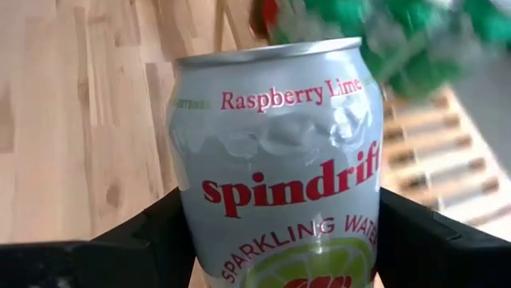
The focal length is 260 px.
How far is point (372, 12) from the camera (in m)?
0.200
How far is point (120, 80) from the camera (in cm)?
42.8
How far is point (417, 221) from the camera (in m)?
0.068
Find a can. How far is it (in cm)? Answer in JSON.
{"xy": [275, 109], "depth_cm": 5.8}
